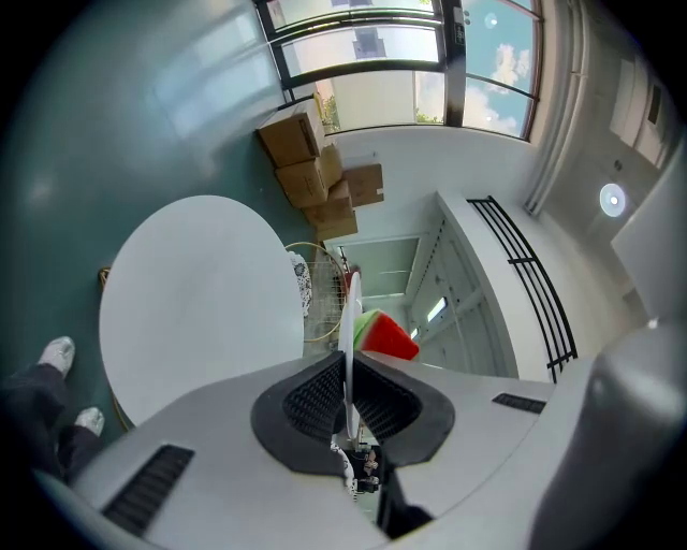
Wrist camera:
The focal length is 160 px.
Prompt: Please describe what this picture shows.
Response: A gripper holds a thin white object edge-on in a bright room with a round white table, brown cardboard boxes, a red and green object, large windows and a person's feet at the left.

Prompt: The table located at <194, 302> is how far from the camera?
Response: About 18 centimeters

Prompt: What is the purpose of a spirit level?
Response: A spirit level is used to check whether a surface is perfectly horizontal or vertical.

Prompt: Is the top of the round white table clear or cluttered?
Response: Clear

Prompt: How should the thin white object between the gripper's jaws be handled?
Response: It should be gripped firmly but gently by its edge and kept steady so that it does not slip or strike anything.

